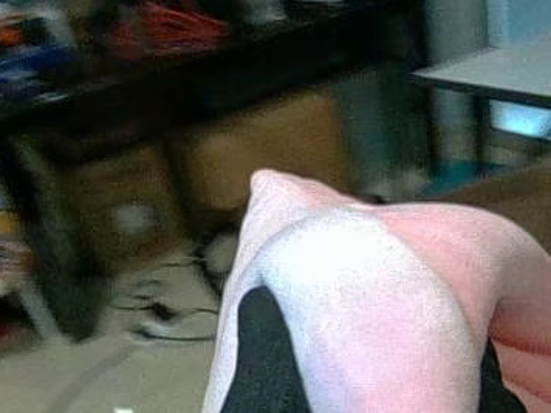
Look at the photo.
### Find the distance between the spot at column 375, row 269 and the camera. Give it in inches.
2.6 inches

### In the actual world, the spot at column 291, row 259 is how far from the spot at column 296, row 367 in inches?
0.5 inches

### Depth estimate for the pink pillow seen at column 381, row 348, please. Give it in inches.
2.3 inches

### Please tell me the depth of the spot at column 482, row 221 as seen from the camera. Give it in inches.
3.8 inches

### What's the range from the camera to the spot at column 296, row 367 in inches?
2.5 inches

